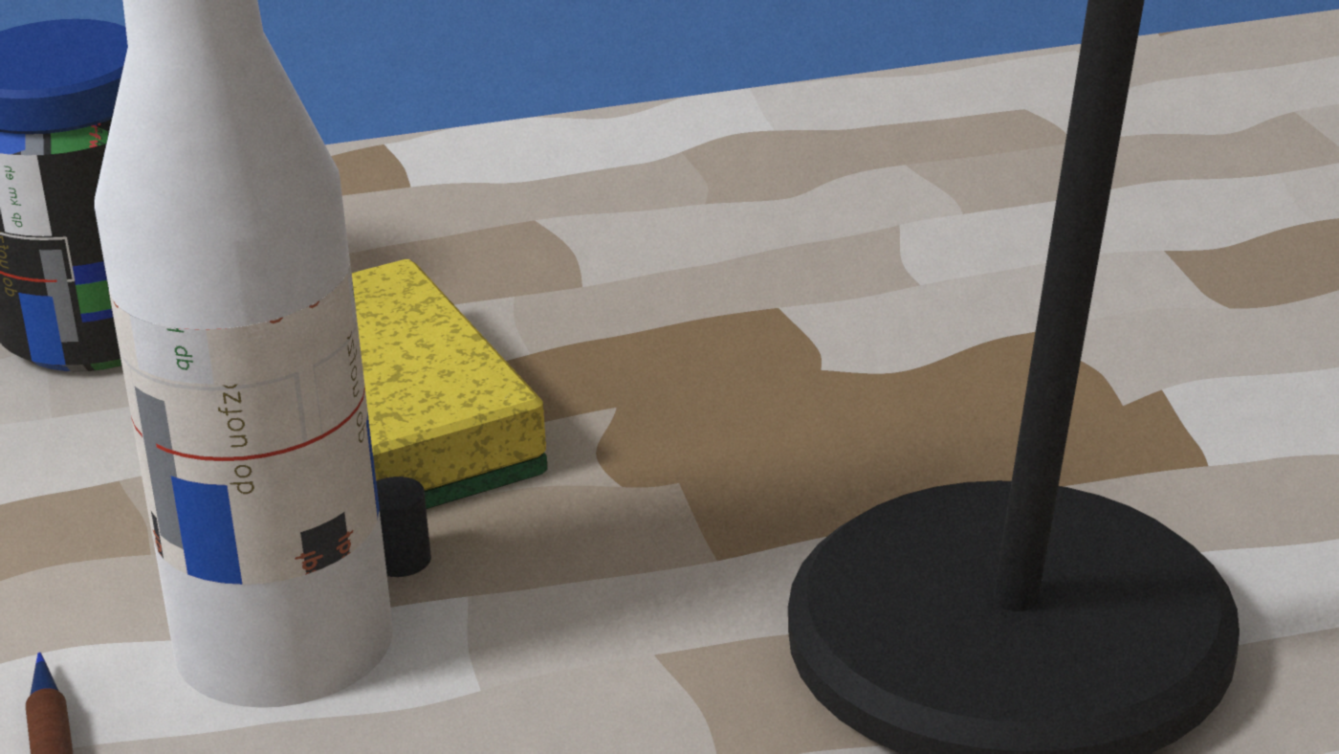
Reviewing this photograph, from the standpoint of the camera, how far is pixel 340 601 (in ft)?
2.063

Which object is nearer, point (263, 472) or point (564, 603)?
point (263, 472)

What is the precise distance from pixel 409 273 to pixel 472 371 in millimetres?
70

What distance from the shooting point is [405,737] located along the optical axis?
623mm

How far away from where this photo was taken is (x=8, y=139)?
29.52 inches

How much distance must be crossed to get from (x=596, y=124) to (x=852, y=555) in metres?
0.337

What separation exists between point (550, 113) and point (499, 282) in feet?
5.758

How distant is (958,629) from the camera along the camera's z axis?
0.624 meters

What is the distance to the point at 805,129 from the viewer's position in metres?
0.936

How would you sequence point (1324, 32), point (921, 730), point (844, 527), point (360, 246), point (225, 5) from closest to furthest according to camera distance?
1. point (225, 5)
2. point (921, 730)
3. point (844, 527)
4. point (360, 246)
5. point (1324, 32)

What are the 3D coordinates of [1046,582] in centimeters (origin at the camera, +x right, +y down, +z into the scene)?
(10.1, 5.5, 64.1)

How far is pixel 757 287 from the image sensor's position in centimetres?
82.7

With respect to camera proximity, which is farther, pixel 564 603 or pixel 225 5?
pixel 564 603

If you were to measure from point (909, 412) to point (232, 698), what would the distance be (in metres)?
0.235

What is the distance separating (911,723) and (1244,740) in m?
0.087

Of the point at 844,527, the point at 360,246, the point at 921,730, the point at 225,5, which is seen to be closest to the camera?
the point at 225,5

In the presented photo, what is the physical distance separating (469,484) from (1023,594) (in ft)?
0.588

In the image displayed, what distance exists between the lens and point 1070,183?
54.0 cm

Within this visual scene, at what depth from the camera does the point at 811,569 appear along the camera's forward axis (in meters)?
0.650

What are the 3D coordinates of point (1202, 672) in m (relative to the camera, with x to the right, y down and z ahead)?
(0.135, 0.075, 0.608)

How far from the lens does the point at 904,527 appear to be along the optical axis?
66.6cm

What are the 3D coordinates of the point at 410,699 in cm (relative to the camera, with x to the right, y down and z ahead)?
(-6.9, 8.6, 63.6)
